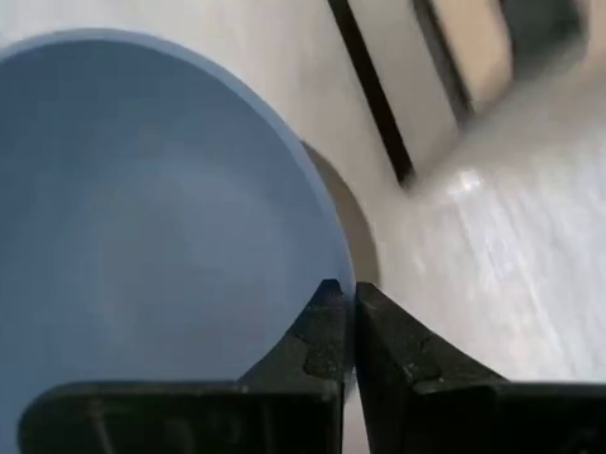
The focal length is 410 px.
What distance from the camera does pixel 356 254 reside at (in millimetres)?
242

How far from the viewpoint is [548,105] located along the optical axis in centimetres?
22.5

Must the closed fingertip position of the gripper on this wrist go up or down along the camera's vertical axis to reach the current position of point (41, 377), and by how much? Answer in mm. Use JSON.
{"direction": "down", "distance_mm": 32}

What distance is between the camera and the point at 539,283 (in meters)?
0.224

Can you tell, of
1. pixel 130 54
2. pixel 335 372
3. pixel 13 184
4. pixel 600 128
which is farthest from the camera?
pixel 600 128

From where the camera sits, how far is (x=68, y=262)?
0.495ft

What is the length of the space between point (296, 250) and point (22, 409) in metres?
0.105

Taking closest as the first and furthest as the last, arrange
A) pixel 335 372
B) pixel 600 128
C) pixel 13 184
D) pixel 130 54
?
pixel 335 372 → pixel 130 54 → pixel 13 184 → pixel 600 128

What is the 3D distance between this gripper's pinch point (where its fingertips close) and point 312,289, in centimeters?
2.5

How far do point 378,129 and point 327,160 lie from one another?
35 millimetres

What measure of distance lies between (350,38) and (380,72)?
0.091 ft

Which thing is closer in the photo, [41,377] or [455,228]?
[41,377]

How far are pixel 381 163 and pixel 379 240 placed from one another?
45 mm

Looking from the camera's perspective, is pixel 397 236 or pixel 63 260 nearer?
pixel 63 260

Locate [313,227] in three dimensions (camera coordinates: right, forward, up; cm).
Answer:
(0.4, 12.9, 0.0)

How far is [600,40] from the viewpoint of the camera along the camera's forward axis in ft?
0.724

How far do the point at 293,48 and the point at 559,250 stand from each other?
194mm

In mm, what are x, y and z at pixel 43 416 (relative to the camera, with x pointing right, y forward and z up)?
(-22, 34, -16)

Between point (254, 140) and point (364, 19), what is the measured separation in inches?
6.09

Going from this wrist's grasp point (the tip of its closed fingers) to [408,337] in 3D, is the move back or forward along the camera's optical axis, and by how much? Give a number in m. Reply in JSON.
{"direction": "back", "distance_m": 0.036}

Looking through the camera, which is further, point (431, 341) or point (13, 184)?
point (13, 184)

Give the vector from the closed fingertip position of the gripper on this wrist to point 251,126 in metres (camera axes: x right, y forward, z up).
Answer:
(-0.029, 0.019, 0.051)

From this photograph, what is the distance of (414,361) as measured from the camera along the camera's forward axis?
2.51 inches

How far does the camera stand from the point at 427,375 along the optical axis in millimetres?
59

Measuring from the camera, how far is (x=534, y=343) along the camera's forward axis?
220 mm

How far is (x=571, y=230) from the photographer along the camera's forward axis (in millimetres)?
222

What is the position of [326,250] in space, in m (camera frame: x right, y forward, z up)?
(0.007, 0.126, -0.007)
